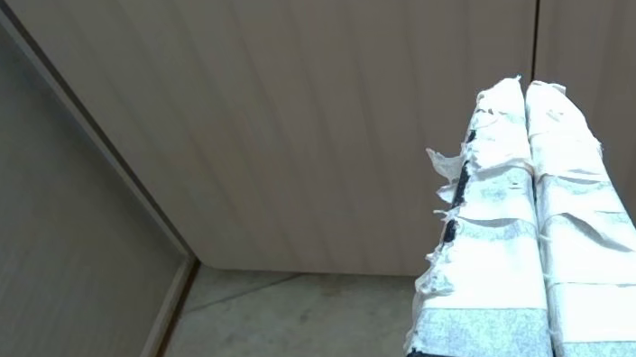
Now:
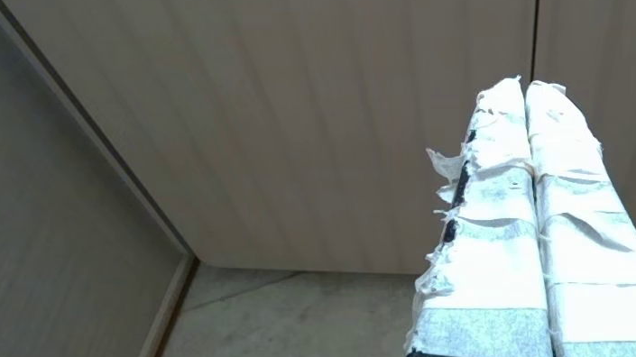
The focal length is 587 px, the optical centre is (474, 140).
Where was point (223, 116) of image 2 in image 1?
[225, 118]
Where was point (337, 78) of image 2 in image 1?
[339, 80]
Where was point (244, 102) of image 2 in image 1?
[245, 103]
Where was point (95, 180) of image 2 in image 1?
[96, 181]
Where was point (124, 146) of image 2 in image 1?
[125, 147]
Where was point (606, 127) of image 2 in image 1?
[607, 127]
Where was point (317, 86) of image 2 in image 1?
[318, 87]
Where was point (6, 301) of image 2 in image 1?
[8, 302]
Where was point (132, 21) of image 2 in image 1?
[134, 22]
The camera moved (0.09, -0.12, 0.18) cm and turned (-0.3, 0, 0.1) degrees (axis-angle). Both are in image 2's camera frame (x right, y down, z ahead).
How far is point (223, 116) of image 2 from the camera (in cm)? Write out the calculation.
In image 1: (225, 118)
Lens distortion: small
With the camera's turn undone = (225, 118) rotated by (0.3, 0, -0.1) degrees = (225, 115)
Shift in x = 225 − 223 = 2 px, too small to triangulate
Estimated depth ≈ 55.2 cm
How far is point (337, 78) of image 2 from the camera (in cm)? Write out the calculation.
In image 1: (339, 80)
Lens distortion: small
With the camera's turn undone = (339, 80) rotated by (0.3, 0, -0.1) degrees = (339, 77)
Shift in x = 339 − 337 = 2 px, too small to triangulate
Estimated depth ≈ 50.7 cm
